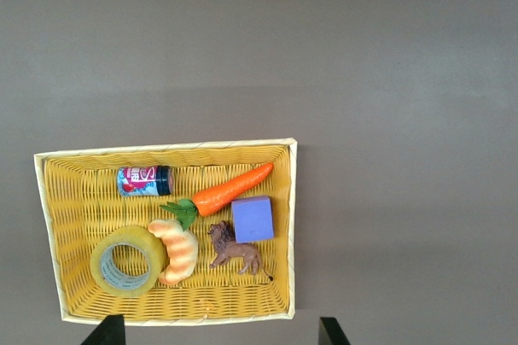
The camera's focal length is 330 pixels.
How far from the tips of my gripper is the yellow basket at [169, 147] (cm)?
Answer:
36.7 cm
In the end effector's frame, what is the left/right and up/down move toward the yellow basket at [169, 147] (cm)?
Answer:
10.0 cm to the left, 10.6 cm up
